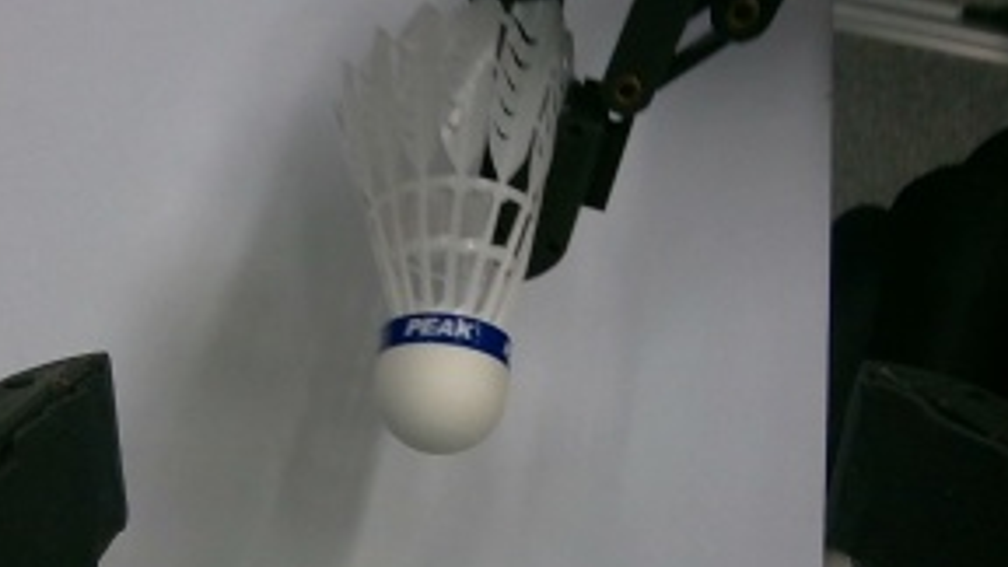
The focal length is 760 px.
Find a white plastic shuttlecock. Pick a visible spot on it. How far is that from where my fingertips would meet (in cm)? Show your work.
Where the fingertips would meet: pixel (471, 411), depth ≈ 11.4 cm
White plastic shuttlecock: pixel (449, 106), depth ≈ 14.3 cm
Ahead = object depth - fingertip depth = 14.3 - 11.4 = 2.9 cm
Right of the fingertips ≈ -0.1 cm
Down from the fingertips ≈ -5.6 cm
Distance = sqrt(ahead^2 + right^2 + down^2) = sqrt(2.9^2 + (-0.1)^2 + (-5.6)^2) = 6.3 cm
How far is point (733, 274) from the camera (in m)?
0.26
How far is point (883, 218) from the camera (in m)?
0.32
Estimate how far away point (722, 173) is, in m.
0.28
